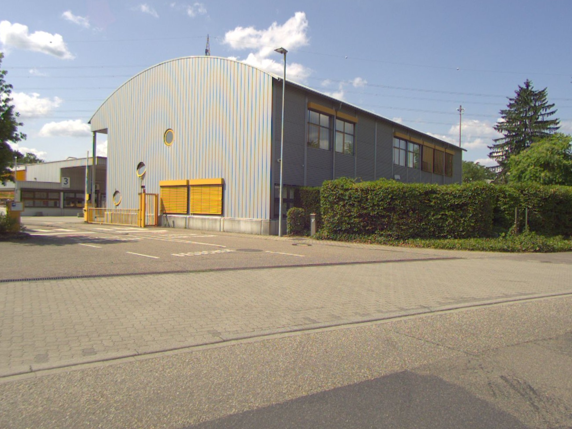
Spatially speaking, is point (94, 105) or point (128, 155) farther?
point (94, 105)

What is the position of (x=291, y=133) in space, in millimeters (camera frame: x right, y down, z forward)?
(226, -3970, 22228)

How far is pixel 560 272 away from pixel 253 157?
13.4m

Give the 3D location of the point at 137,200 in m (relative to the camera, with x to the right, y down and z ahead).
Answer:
(-8.58, -0.78, 24.31)

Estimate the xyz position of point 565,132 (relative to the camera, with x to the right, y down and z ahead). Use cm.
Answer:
(2909, -831, 4863)

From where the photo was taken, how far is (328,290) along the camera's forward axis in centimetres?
795

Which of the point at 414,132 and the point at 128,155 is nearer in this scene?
the point at 128,155

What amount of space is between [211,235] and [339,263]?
837cm

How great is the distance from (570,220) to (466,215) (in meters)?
6.29

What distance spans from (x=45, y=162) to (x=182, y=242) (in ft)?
119

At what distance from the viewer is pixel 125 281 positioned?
775 cm

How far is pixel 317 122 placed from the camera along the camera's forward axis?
24.2 m

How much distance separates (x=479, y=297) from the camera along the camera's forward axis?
818cm

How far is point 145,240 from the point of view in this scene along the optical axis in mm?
15255

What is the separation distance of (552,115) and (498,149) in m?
7.89

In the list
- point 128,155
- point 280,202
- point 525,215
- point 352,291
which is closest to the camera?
point 352,291

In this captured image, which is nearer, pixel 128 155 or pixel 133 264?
pixel 133 264

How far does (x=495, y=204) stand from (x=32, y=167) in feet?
148

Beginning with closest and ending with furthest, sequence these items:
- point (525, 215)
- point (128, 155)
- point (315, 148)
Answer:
1. point (525, 215)
2. point (315, 148)
3. point (128, 155)

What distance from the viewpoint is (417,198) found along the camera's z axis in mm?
17585

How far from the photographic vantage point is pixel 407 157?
117 ft

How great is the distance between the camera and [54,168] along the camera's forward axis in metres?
42.0

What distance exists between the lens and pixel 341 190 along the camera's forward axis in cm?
1835
